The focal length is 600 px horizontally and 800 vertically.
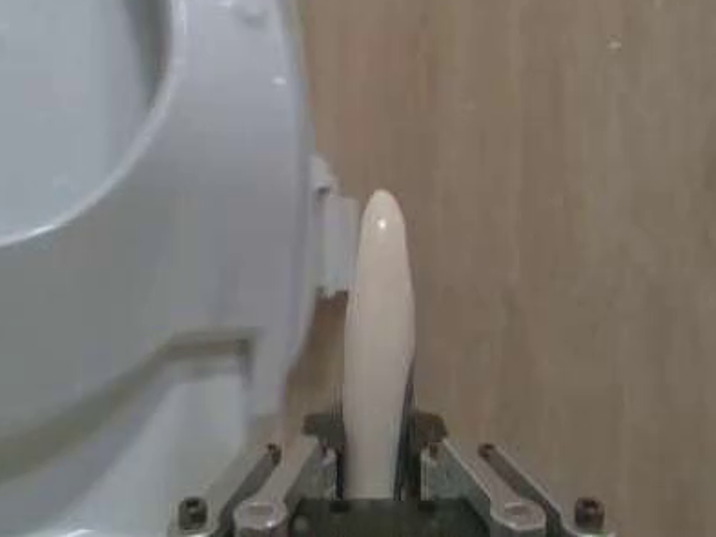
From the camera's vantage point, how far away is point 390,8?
2.268ft

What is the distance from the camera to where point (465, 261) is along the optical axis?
60.8 cm

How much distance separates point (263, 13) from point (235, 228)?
0.102m

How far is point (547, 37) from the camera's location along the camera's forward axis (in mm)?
560

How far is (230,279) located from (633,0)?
394 mm

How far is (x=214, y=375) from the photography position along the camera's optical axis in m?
0.365

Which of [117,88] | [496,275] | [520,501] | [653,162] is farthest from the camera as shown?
[496,275]

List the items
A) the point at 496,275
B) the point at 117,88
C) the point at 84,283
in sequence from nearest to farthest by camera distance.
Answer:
1. the point at 84,283
2. the point at 117,88
3. the point at 496,275

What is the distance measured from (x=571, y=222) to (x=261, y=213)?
30.8 centimetres

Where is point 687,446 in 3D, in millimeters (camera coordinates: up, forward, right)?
(-104, 466, 256)

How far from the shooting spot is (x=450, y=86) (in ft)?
2.064

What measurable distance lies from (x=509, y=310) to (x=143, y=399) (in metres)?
0.359

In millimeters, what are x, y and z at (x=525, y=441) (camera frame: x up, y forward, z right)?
(-120, 553, 153)

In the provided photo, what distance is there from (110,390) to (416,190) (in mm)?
403

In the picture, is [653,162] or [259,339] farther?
[653,162]

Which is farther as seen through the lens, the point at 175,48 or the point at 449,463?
the point at 175,48

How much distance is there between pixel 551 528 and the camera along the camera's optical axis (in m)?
0.126

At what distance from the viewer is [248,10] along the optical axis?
35.1 centimetres

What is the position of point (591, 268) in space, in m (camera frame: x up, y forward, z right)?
(0.000, 0.522, 0.203)

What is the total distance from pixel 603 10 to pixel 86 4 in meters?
0.425

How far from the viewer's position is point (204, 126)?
32.5 centimetres

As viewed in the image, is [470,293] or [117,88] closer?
[117,88]

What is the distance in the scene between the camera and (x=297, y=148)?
0.375 m
